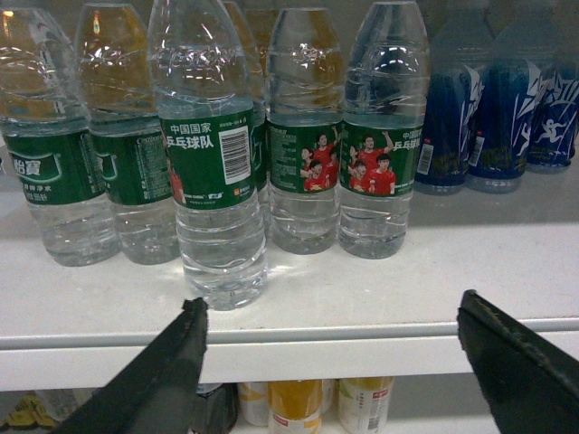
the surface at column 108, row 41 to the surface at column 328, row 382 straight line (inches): 17.3
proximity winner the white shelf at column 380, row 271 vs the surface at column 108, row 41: surface at column 108, row 41
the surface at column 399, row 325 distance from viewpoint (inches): 9.9
